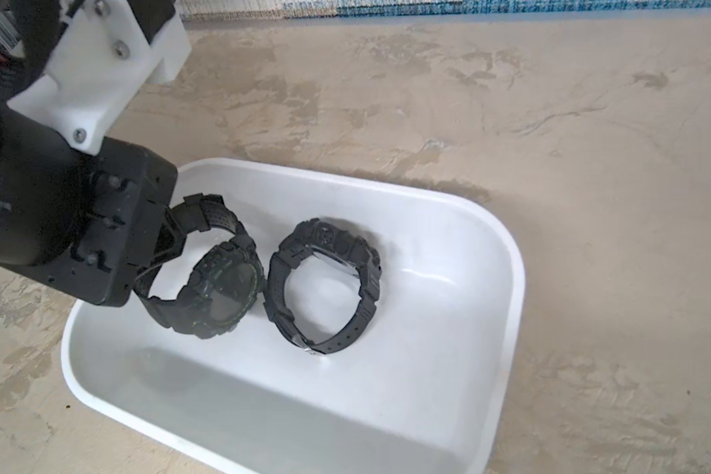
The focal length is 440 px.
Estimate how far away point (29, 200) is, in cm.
16.4
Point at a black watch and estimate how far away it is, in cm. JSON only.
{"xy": [223, 288], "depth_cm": 25.6}
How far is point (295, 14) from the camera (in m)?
0.506
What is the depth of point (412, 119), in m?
0.374
